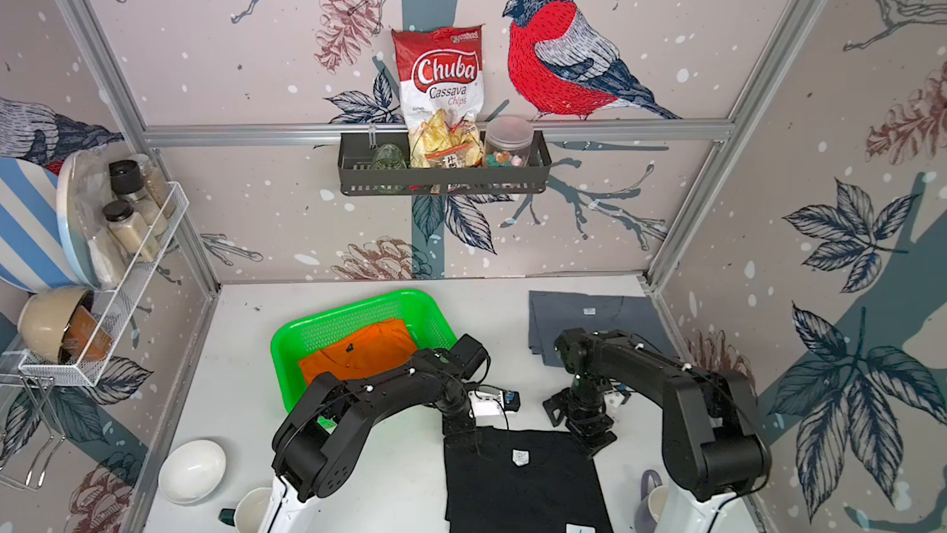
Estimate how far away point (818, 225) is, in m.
0.776
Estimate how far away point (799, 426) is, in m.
0.824
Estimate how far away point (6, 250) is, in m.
0.645
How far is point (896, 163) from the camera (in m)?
0.651
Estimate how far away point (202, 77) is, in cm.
90.2
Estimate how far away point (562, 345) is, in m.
0.862
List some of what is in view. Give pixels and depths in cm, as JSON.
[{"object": "Chuba cassava chips bag", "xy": [441, 71], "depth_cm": 80.3}, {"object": "beige bowl", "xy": [44, 315], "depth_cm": 60.7}, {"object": "spice jar black lid", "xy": [126, 176], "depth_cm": 79.8}, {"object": "brown packet in rack", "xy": [84, 337], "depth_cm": 65.1}, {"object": "green glass jar", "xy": [388, 154], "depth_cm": 91.5}, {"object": "clear jar with lid", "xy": [509, 136], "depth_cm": 83.9}]
